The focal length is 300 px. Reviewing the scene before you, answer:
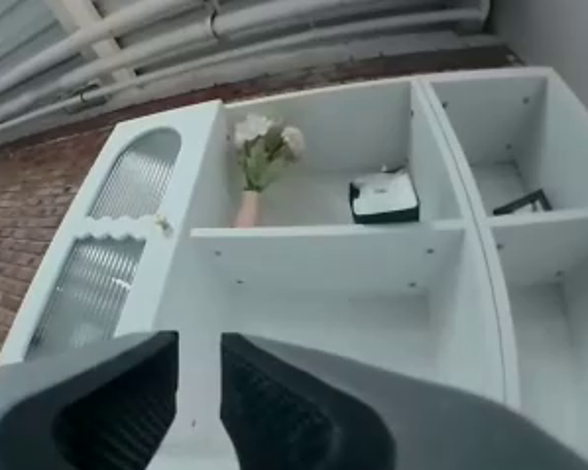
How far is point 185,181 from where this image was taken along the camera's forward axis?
0.49 meters

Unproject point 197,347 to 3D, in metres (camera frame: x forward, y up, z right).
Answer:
(0.483, -0.195, -0.153)

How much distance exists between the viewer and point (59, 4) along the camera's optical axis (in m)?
0.91

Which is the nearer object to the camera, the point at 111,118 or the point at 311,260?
the point at 311,260

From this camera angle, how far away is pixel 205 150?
1.717 feet

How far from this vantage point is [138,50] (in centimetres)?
105.8

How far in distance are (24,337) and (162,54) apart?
124.0 centimetres

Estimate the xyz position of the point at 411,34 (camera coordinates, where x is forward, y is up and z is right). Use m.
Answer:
(1.110, 0.804, 0.549)

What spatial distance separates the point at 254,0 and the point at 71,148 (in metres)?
1.24

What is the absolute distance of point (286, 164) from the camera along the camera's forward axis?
636 millimetres

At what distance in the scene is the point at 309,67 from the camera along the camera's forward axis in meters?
1.22

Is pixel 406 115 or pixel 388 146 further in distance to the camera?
pixel 388 146

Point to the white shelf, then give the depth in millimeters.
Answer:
(337, 236), 422 millimeters

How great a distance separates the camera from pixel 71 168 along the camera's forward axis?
1177mm

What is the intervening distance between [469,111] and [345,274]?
0.42 m

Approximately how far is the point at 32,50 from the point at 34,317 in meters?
2.19

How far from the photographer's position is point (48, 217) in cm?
101.7

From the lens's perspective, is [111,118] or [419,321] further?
[111,118]
